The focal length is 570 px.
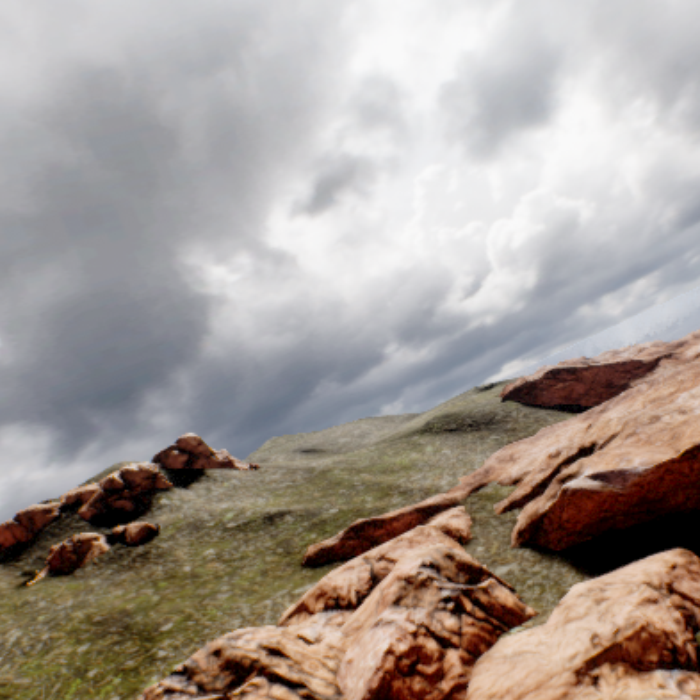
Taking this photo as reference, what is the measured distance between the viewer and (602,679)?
27.5 m

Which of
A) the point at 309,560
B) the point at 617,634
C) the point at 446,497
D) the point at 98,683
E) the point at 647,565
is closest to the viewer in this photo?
the point at 617,634

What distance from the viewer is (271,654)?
35282 mm

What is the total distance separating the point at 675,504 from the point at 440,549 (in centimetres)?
2116

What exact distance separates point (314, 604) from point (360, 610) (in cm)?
468

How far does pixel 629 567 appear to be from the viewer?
37787 mm

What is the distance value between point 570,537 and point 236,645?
2835 centimetres

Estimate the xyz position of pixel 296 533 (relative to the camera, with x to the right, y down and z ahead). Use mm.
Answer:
(-5801, 21569, 65333)

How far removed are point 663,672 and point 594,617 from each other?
209 inches

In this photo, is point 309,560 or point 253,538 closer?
point 309,560

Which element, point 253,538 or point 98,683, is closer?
point 98,683

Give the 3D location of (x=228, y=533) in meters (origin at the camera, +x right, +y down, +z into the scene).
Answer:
(-14.03, 22.45, 68.98)

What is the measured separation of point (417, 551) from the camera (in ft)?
144

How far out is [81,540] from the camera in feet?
236

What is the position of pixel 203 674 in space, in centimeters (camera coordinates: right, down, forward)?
(-852, 1955, 3378)

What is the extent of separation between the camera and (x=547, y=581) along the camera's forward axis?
42213 millimetres

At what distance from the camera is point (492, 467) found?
68.3 meters

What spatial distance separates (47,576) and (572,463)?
60706 millimetres

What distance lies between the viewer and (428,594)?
37.3 m

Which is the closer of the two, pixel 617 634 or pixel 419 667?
pixel 617 634

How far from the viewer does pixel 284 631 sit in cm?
3853

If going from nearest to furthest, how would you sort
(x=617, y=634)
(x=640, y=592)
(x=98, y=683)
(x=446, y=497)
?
(x=617, y=634) → (x=640, y=592) → (x=98, y=683) → (x=446, y=497)

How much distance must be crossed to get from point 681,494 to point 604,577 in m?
13.0
